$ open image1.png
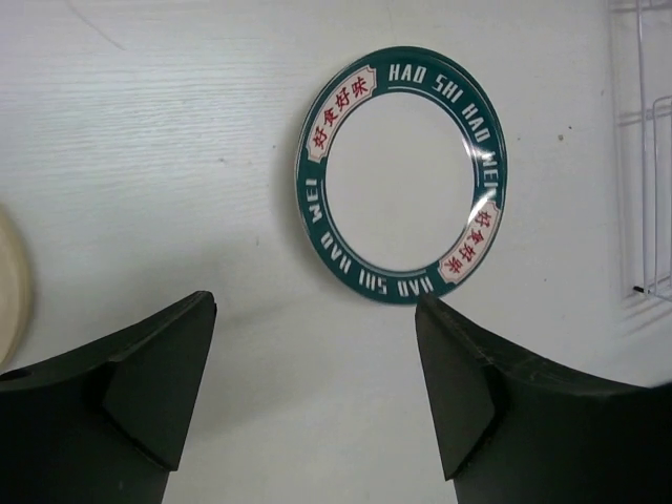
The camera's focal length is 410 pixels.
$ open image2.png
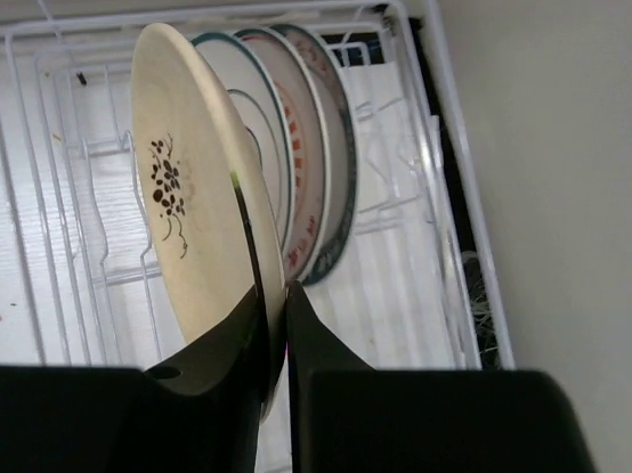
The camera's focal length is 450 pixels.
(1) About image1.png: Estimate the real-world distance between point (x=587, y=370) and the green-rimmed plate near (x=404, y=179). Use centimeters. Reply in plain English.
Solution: Approximately 32.2 cm.
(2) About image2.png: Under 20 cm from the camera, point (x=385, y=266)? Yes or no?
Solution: No
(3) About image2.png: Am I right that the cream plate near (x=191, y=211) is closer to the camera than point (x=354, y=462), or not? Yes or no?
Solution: No
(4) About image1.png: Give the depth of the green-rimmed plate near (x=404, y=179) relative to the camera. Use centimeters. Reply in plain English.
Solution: The camera is 32.6 cm from the green-rimmed plate near (x=404, y=179).
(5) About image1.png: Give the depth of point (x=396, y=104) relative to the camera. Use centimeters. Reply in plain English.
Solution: It's 31.4 cm away.
